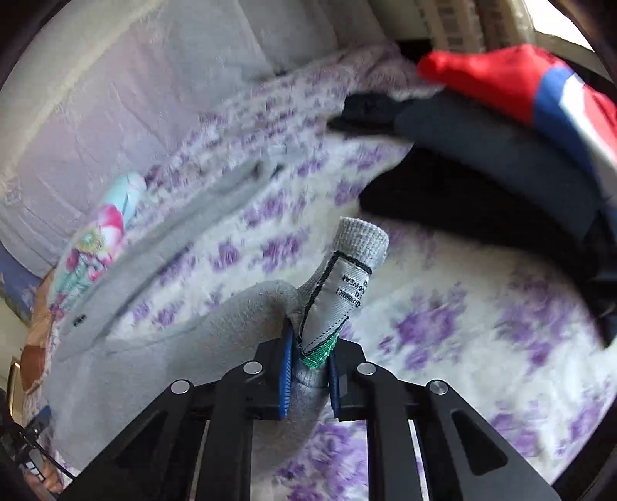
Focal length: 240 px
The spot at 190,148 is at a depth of 59.0 cm.
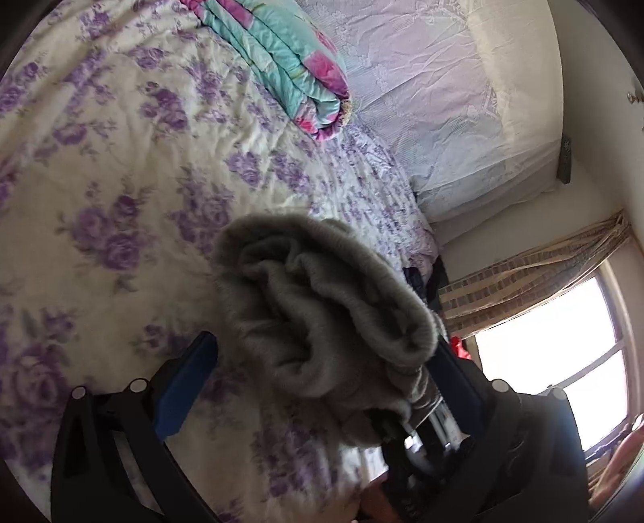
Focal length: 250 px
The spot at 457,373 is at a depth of 7.3 cm.
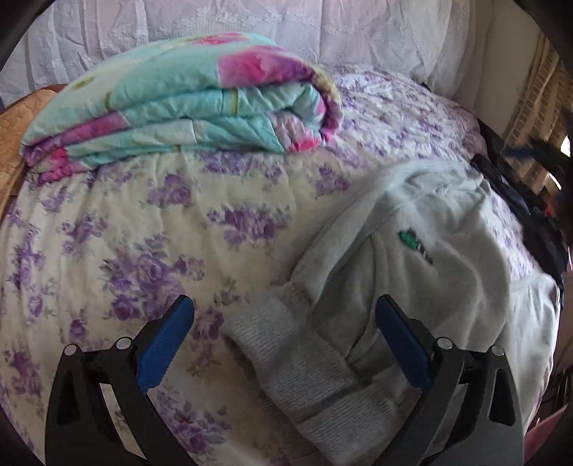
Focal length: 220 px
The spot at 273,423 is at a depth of 8.9 cm.
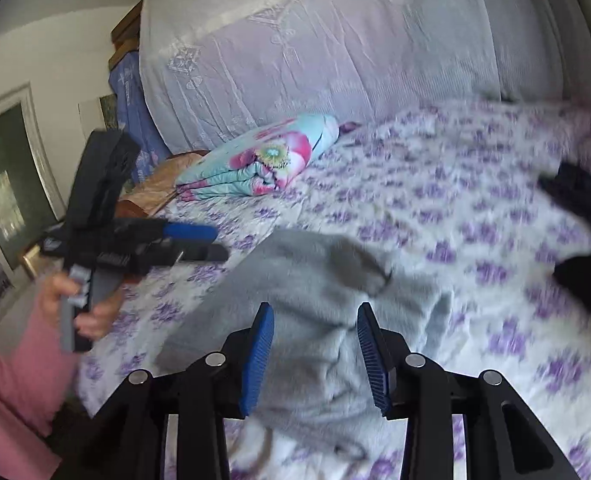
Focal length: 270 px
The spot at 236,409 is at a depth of 6.8 cm.
